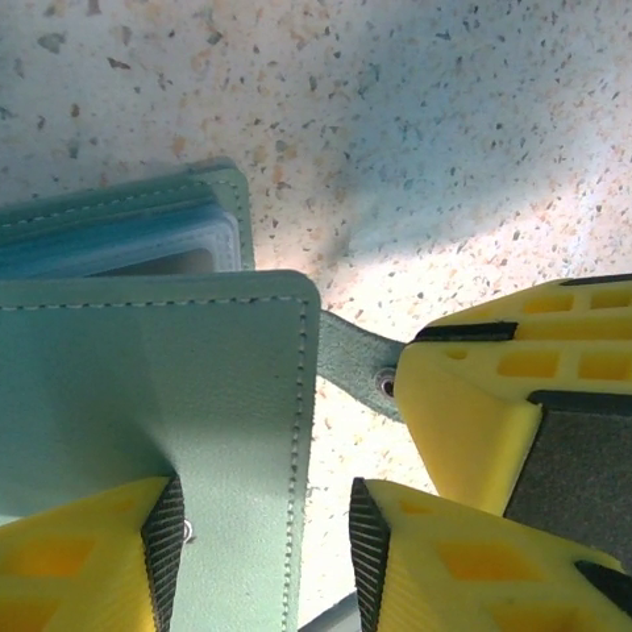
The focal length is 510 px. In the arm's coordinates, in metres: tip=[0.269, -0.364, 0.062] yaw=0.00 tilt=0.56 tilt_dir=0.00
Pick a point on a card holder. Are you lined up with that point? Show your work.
Card holder: pixel (36, 394)
Spot straight below the gripper: (265, 502)
Gap right in the picture ~ -0.032 m
Gap up in the picture ~ 0.025 m
Picture right, in the arm's axes = (cos(yaw), sin(yaw)) = (cos(0.00), sin(0.00)) = (1.000, 0.000)
Picture up, in the arm's axes = (-sin(yaw), cos(yaw)) = (0.000, 1.000)
Move = gap right * picture right + gap up * picture up = -0.032 * (1.000, 0.000) + 0.025 * (0.000, 1.000) = (-0.032, 0.025) m
Goal = tip + move = (0.269, -0.364) + (-0.032, 0.025) = (0.237, -0.339) m
Distance to move = sqrt((-0.032)**2 + 0.025**2) = 0.041 m
Lined up (within 0.02 m)? 0.041 >= 0.02, so no
